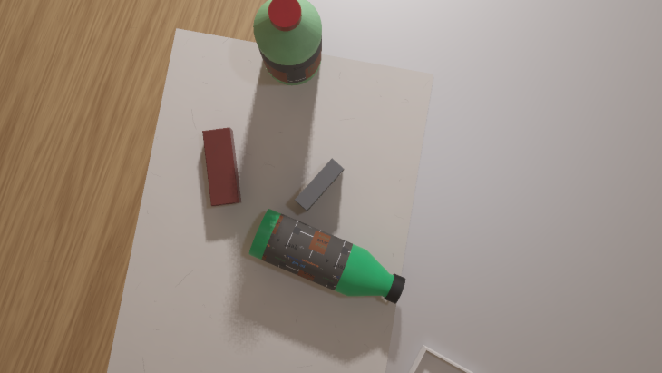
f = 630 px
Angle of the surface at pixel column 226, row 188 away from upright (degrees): 90°
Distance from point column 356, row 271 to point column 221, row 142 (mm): 206 millimetres
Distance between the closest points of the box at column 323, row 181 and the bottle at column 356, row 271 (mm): 13 millimetres
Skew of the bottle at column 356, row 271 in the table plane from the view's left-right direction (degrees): 23°
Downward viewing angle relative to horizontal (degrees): 88°
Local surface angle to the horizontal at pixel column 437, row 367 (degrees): 0°
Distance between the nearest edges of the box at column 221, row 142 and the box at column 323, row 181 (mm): 62 millimetres
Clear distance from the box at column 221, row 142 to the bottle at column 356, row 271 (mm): 33 millimetres
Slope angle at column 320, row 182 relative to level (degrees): 0°
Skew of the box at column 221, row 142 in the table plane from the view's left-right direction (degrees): 82°
